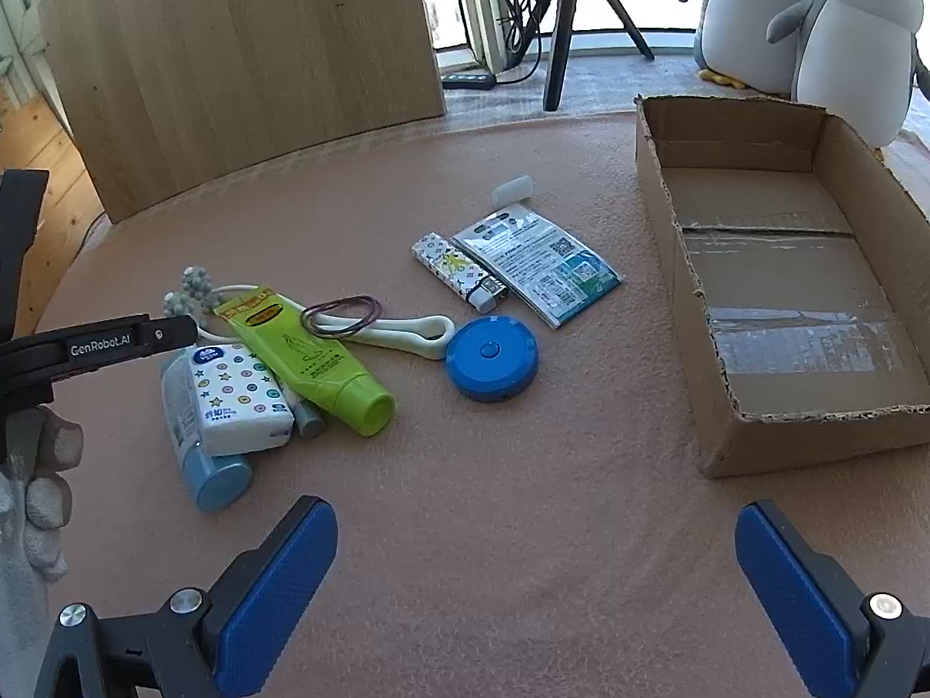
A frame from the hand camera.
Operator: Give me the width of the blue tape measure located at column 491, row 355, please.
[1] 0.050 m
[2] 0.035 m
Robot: [1]
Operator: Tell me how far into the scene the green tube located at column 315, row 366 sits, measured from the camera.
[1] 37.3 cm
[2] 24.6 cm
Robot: [2]
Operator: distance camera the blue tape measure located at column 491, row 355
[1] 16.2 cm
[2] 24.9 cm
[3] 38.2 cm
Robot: [2]
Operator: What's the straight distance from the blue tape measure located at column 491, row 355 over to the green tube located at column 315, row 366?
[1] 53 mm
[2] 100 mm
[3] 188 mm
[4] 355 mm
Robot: [2]
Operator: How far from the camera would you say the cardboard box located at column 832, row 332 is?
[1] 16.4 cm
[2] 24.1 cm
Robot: [2]
